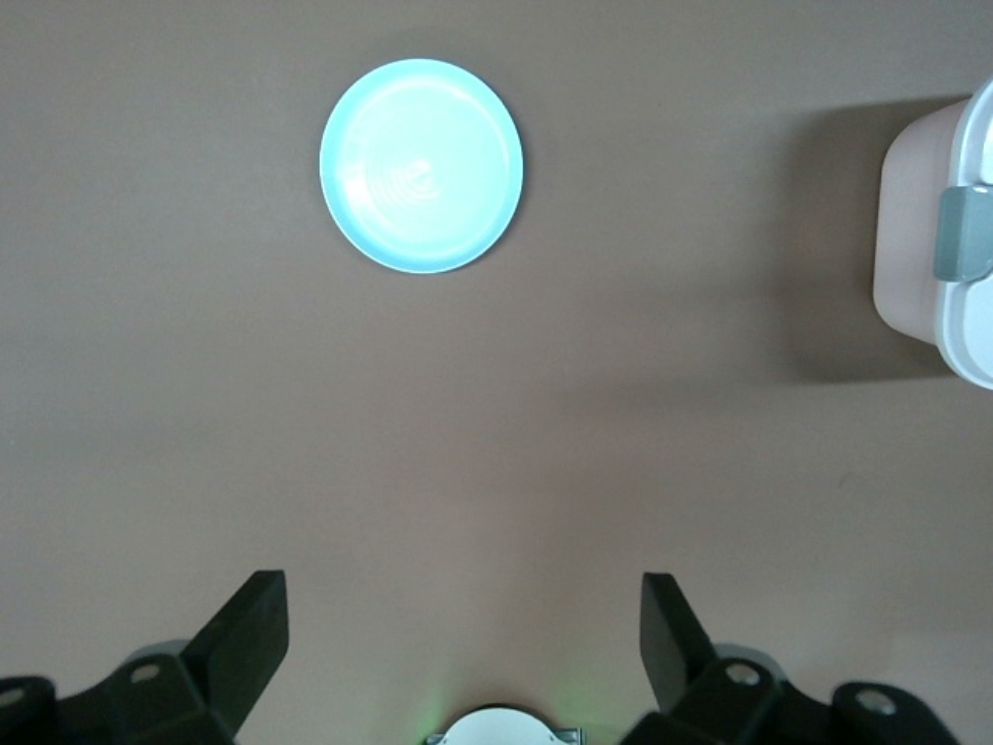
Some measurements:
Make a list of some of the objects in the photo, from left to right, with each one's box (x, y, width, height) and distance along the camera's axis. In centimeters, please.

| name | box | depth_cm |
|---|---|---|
| light blue plate | [320, 59, 203, 214] | 55.2 |
| white plastic food container | [874, 79, 119, 311] | 45.9 |

